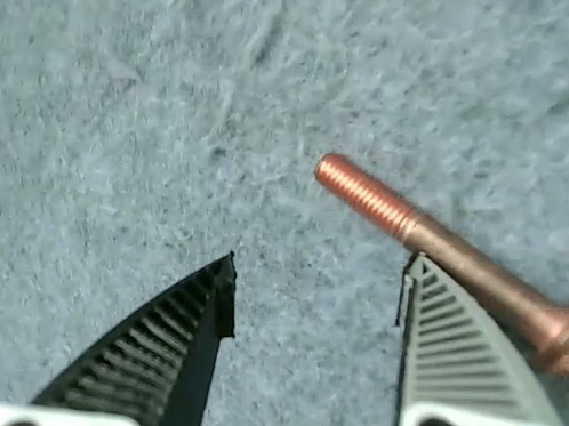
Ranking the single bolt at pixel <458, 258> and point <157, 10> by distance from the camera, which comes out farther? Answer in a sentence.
Point <157, 10> is further.
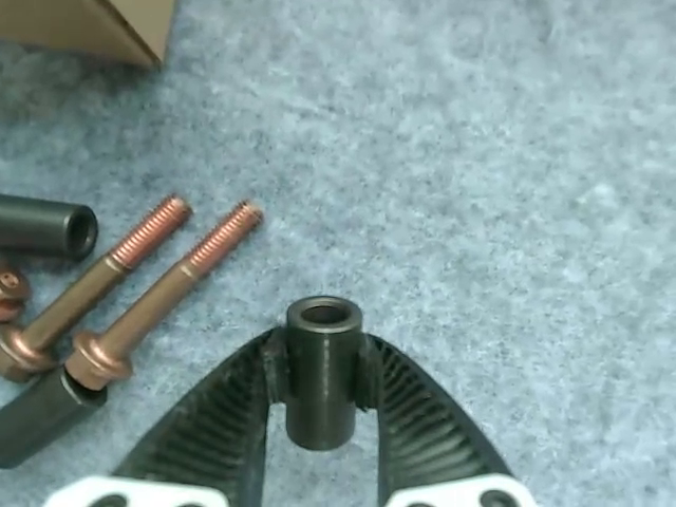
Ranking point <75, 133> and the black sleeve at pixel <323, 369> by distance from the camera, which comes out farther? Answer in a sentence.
Point <75, 133> is further.
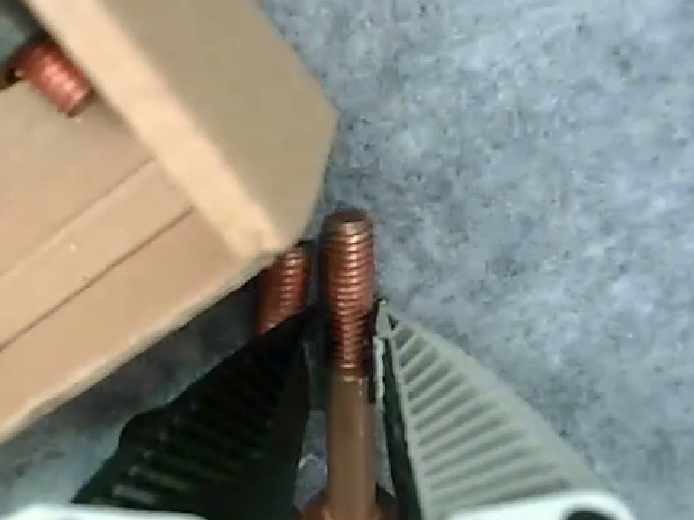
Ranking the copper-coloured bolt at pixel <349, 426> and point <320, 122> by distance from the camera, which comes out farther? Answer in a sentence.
The copper-coloured bolt at pixel <349, 426> is further.
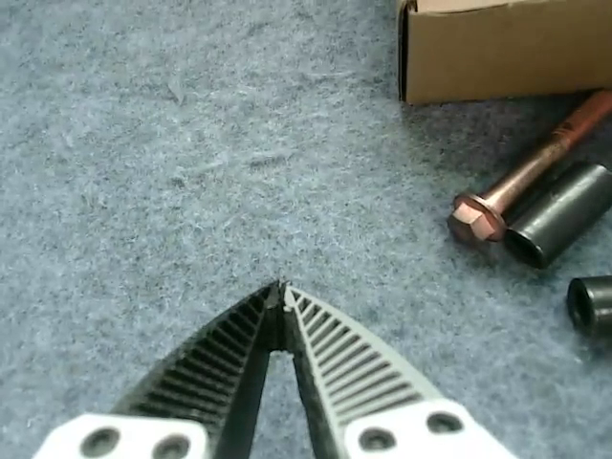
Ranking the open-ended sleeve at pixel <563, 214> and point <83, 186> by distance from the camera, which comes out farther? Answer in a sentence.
Point <83, 186> is further.
